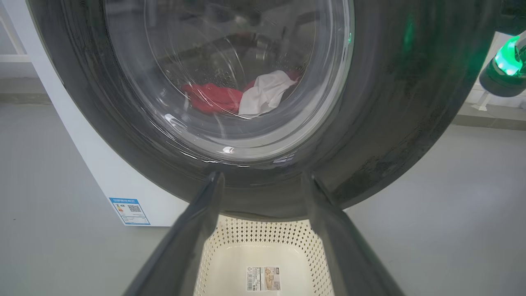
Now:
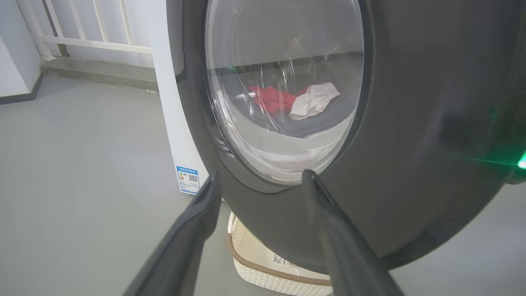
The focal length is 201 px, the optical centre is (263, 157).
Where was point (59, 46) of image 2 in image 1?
out of view
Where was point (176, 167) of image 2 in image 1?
[110, 199]
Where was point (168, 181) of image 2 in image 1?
[109, 213]
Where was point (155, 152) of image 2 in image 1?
[90, 180]
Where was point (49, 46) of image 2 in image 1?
out of view
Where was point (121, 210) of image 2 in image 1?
[50, 263]
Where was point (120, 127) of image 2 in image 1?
[44, 154]
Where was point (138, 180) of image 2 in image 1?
[69, 219]
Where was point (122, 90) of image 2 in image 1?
[46, 108]
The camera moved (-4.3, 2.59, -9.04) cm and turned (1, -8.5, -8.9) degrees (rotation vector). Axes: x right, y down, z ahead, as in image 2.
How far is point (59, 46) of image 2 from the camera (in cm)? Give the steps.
Same point in image 1: out of view, so can't triangulate
Depth by eye ≈ 121.3 cm
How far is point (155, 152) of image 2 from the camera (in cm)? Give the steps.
Same point in image 1: (90, 180)
Lens distortion: too large to triangulate
Depth by eye ≈ 85.3 cm
